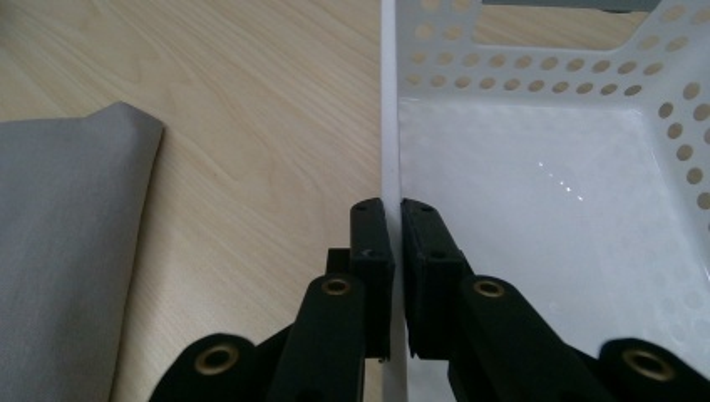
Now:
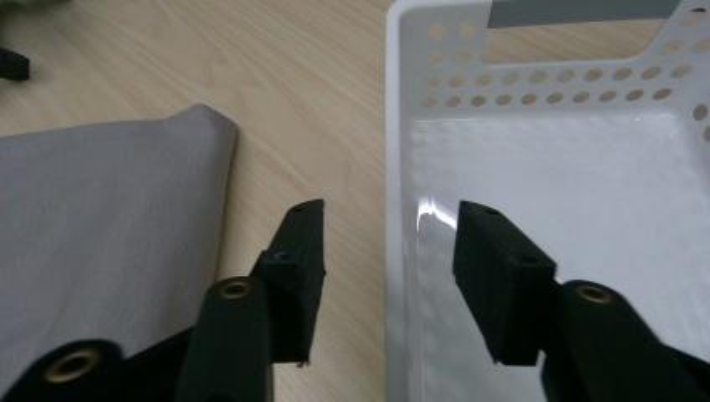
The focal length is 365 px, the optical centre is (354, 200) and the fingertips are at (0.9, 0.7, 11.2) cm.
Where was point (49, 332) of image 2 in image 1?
out of view
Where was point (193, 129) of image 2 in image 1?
[111, 128]
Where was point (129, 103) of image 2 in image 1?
[52, 100]
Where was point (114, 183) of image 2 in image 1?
[21, 184]
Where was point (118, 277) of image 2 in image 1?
[15, 281]
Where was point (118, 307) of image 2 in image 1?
[11, 312]
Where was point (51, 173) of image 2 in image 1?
out of view
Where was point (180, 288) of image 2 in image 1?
[85, 291]
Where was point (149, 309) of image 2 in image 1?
[48, 312]
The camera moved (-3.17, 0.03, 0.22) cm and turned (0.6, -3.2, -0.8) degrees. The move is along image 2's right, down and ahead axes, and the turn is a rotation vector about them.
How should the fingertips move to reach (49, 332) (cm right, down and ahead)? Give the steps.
Same point in image 1: out of view, so can't triangulate
Depth ~ 15.7 cm
Right of the camera = (x - centre x) * depth / focal length = (49 - 354) * 15.7 / 365 = -13.1 cm
Down from the camera = (y - centre y) * depth / focal length = (332 - 200) * 15.7 / 365 = 5.7 cm
From the fingertips = (right, down, depth) - fingertips = (-13.1, 5.7, 15.7) - (0.9, 0.7, 11.2) = (-14.0, 5.0, 4.5) cm
Between the fingers? no
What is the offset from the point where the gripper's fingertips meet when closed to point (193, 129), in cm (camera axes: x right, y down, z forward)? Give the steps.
Same point in image 1: (111, 128)
Lens distortion: small
Without the rotation = (111, 128) rotated by (-0.6, 3.2, 0.8) degrees = (141, 131)
Parallax in x = 141 - 193 = -52 px
Pixels from centre = 141 - 354 = -213 px
Depth = (focal length * move right - pixels from centre * move ahead) / parallax = (365 * (-3.17) - (-213) * 0.22) / (-52) = (-1157.05 - (-46.86)) / (-52) = -1110.19 / (-52) = 21.3 cm
Right of the camera = (x - centre x) * depth / focal length = (193 - 354) * 21.3 / 365 = -9.4 cm
Down from the camera = (y - centre y) * depth / focal length = (129 - 200) * 21.3 / 365 = -4.1 cm
From the fingertips = (right, down, depth) - fingertips = (-9.4, -4.1, 21.3) - (0.9, 0.7, 11.2) = (-10.3, -4.8, 10.1) cm
Between the fingers? no
